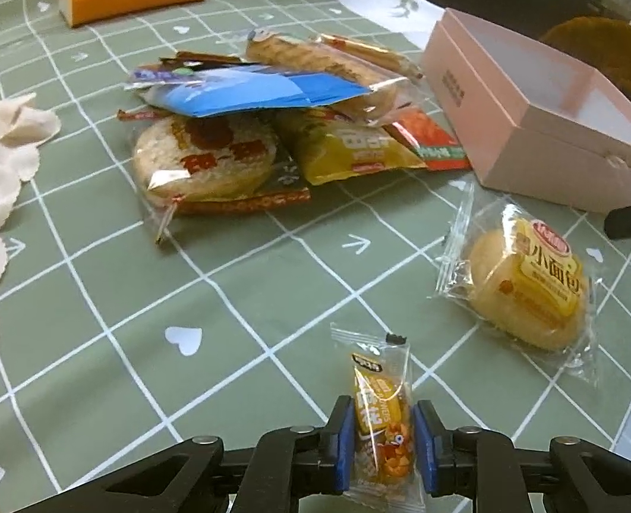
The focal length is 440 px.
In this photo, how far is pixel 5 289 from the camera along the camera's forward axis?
0.575 feet

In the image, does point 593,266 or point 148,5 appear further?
point 148,5

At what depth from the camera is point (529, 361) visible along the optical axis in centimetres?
20.3

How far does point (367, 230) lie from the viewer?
24.1cm

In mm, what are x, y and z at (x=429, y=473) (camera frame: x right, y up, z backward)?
(26, -51, -94)

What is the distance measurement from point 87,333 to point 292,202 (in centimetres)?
12.0

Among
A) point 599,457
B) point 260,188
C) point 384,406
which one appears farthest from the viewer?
point 260,188

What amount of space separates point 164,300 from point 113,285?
2.7 cm

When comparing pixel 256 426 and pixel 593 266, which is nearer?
pixel 256 426

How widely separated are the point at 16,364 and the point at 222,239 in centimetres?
11.6

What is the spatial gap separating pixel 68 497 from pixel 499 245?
0.197 meters

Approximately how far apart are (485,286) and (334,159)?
0.342 ft

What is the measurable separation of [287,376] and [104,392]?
0.251 ft

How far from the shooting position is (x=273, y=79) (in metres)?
0.221

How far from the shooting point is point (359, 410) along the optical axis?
134 millimetres

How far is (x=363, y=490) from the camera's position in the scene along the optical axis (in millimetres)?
122

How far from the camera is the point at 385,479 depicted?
121 mm

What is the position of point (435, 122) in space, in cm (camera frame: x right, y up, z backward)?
(9.0, 10.5, -32.5)

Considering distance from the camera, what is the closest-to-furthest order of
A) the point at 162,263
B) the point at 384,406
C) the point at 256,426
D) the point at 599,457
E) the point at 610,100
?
the point at 599,457, the point at 384,406, the point at 256,426, the point at 162,263, the point at 610,100

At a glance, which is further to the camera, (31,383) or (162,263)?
(162,263)

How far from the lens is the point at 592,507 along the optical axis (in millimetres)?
55

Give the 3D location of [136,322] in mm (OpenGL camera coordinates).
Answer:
(-78, -26, -180)

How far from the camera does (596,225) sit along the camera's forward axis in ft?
0.982
